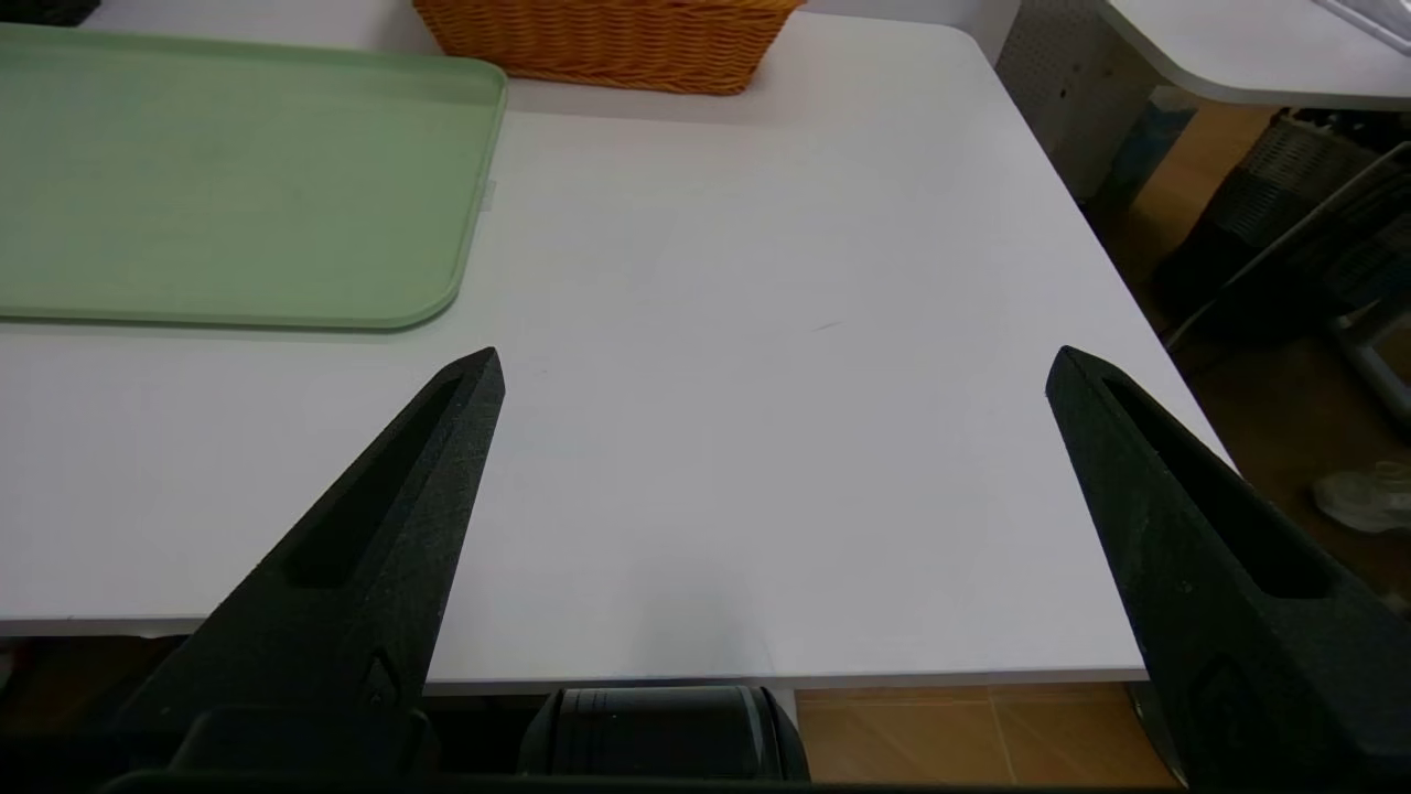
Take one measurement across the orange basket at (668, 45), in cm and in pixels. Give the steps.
Actual size: about 23.4 cm
Edges: (441, 47), (768, 47)
Apparent size = 768 - 441 = 327 px
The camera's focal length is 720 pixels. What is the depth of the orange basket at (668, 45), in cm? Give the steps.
Depth = focal length * actual size / apparent size = 720 * 23.4 / 327 = 51.5 cm
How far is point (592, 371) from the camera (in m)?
0.353
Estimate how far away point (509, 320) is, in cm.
36.9
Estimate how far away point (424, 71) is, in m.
0.508
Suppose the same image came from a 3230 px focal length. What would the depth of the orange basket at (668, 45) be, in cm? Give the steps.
Depth = focal length * actual size / apparent size = 3230 * 23.4 / 327 = 231.1 cm
